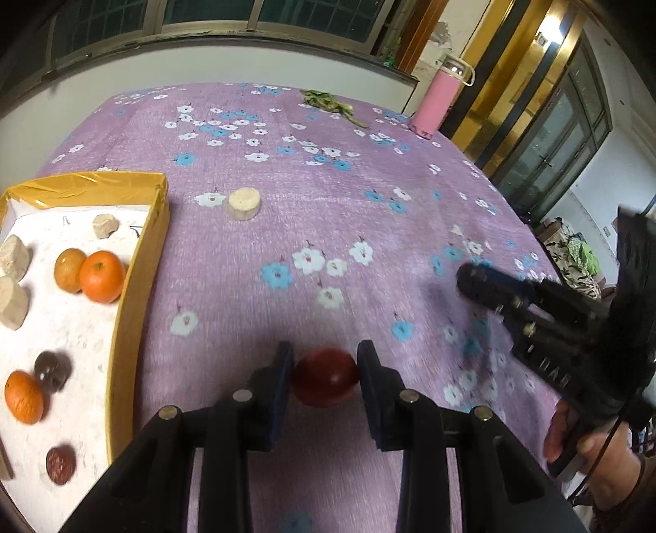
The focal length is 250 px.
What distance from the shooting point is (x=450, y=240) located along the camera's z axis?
0.280 metres

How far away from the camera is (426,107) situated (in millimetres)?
455

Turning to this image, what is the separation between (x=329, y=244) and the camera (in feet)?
0.695

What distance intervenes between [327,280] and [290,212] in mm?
77

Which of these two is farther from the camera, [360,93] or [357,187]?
[360,93]

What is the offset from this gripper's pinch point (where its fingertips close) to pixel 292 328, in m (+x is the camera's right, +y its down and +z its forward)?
(-0.020, -0.004, 0.031)

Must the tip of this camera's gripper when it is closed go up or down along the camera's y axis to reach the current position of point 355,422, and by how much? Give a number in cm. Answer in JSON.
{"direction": "down", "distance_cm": 5.2}

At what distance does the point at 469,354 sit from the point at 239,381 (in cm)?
18.9

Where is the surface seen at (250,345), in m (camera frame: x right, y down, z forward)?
(-0.045, 0.039, 0.147)

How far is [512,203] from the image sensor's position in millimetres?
2419

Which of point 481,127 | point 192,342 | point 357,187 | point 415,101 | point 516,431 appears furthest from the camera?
point 415,101

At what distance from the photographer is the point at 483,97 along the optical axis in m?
0.917

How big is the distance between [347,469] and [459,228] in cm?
31.3

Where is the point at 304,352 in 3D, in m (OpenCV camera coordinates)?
(-0.013, 0.045, 0.155)

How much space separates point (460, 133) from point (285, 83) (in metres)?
0.989

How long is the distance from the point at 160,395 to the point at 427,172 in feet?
1.503

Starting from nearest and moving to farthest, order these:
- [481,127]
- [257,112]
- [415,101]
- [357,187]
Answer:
[357,187], [257,112], [481,127], [415,101]

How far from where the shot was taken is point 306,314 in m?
0.171

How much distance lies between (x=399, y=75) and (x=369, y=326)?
142.3 centimetres

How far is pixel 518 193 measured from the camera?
228.9 centimetres

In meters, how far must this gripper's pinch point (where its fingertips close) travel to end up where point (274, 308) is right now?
0.051

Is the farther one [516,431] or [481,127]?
[481,127]

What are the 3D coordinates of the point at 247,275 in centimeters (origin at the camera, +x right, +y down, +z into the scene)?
(-5.5, -0.5, 17.3)

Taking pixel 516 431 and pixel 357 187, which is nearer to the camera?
pixel 516 431

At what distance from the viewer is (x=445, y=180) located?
1.285 ft

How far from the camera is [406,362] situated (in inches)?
6.76

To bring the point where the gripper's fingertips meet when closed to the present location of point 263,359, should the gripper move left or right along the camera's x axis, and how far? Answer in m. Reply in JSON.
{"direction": "left", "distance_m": 0.037}
